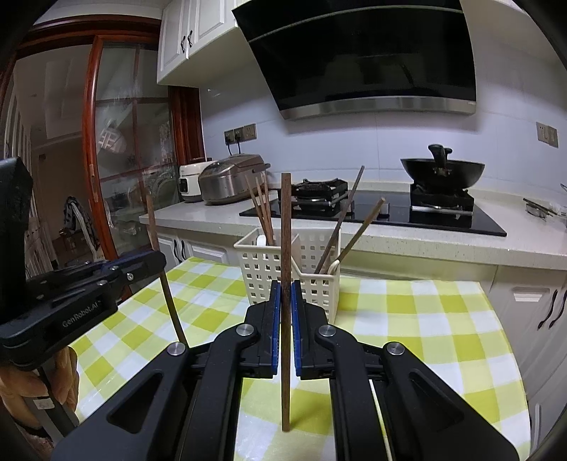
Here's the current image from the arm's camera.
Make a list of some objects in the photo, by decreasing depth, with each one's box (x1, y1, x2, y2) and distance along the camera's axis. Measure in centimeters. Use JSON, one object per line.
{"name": "wall power outlet", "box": [224, 124, 257, 144], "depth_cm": 119.6}
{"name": "white rice cooker", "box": [179, 161, 213, 203], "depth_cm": 112.0}
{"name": "silver rice cooker", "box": [198, 154, 271, 205], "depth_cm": 90.8}
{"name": "black gas stove", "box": [270, 179, 507, 237], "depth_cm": 48.4}
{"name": "black wok", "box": [401, 159, 485, 191], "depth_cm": 44.0}
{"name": "white plastic basket", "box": [234, 228, 341, 323], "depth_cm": 31.8}

